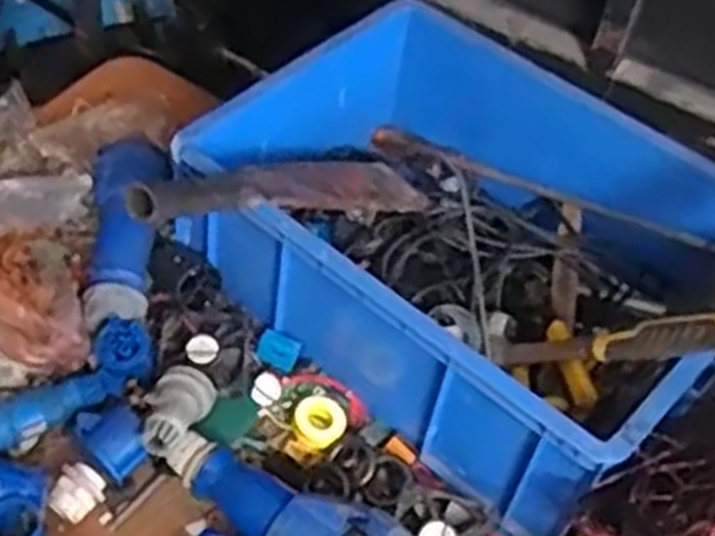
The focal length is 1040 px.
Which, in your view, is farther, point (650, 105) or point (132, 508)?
point (650, 105)

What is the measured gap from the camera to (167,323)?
3.241 ft

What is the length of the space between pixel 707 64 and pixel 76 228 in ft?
2.196

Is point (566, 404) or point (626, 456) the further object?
point (566, 404)

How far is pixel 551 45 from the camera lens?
1.112 metres

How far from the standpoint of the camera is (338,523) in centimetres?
83.7

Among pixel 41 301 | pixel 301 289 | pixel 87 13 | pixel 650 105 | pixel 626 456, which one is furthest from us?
pixel 87 13

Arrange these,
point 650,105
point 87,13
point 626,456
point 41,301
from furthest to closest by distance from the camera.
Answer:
1. point 87,13
2. point 650,105
3. point 41,301
4. point 626,456

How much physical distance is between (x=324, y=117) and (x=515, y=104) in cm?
21.2

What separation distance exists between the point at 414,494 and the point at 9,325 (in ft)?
1.239

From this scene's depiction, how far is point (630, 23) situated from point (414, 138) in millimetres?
293

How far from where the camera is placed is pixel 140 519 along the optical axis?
0.902m

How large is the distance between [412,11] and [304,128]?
0.175 metres

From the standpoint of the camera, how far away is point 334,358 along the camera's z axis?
1.014 metres

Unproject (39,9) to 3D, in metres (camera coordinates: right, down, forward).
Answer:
(-0.552, -0.449, 1.781)

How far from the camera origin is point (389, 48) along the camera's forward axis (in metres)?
1.149

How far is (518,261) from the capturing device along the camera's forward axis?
106.4 cm

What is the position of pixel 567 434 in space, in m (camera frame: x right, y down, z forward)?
(0.159, 0.127, 0.803)

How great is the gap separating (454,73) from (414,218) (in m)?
0.214

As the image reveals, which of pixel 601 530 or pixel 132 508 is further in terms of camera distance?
pixel 132 508

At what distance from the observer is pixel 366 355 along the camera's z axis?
103.3 cm

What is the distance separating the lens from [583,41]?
3.647 ft

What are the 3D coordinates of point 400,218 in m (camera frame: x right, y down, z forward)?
(0.042, -0.049, 1.045)
